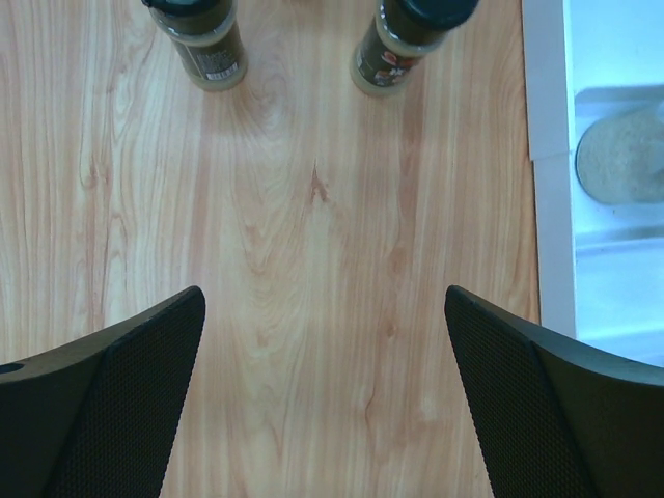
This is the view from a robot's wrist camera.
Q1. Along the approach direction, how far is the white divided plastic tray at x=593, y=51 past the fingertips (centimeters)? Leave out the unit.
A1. 21.5

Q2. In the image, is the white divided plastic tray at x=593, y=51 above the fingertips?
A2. Yes.

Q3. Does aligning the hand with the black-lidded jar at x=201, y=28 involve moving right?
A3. No.

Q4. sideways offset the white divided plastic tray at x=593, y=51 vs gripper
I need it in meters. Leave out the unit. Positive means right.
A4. 0.195

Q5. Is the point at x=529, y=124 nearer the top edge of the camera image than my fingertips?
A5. Yes.

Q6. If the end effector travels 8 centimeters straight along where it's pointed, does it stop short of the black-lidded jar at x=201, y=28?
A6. Yes.

